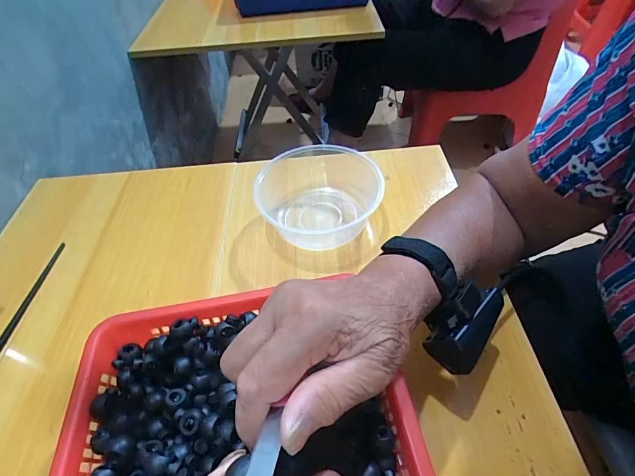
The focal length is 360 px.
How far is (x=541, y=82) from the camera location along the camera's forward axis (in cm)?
107.6

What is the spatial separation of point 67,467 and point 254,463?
0.524ft

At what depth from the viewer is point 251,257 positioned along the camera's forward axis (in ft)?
1.35

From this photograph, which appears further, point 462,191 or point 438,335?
point 462,191

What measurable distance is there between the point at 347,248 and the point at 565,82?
1223 millimetres

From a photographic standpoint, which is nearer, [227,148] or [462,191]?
[462,191]

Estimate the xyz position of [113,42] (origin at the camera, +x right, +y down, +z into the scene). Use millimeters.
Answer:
(-415, -398, 727)

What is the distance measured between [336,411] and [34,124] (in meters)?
0.62

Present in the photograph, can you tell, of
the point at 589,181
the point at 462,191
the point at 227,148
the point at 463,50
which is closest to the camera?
the point at 589,181

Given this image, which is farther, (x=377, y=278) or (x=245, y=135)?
(x=245, y=135)

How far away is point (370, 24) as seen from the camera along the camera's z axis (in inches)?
40.38

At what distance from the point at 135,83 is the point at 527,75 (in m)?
1.06

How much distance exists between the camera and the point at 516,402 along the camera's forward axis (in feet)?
0.95

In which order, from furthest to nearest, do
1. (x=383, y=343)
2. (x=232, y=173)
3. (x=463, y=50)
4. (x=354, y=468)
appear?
(x=463, y=50)
(x=232, y=173)
(x=354, y=468)
(x=383, y=343)

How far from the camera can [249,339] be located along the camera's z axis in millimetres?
191

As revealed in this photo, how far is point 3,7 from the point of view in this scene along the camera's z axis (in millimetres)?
473

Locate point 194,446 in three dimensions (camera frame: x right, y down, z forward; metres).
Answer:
(-0.082, 0.139, 0.238)

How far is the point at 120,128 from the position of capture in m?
0.76

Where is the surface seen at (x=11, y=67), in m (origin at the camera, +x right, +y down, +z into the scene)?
(-0.421, -0.235, 0.491)

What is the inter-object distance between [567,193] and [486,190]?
6.9 cm

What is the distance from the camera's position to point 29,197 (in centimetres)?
49.6

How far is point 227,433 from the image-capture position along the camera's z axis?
9.77 inches

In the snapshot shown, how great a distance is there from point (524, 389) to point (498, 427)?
0.133 ft
